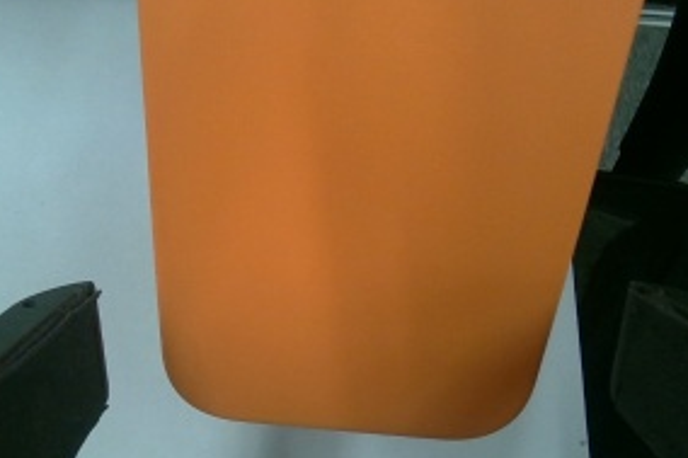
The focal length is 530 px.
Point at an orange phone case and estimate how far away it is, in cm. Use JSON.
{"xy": [379, 107], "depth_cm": 7.6}
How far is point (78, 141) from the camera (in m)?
0.21
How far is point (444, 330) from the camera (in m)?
0.09
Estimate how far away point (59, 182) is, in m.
0.20
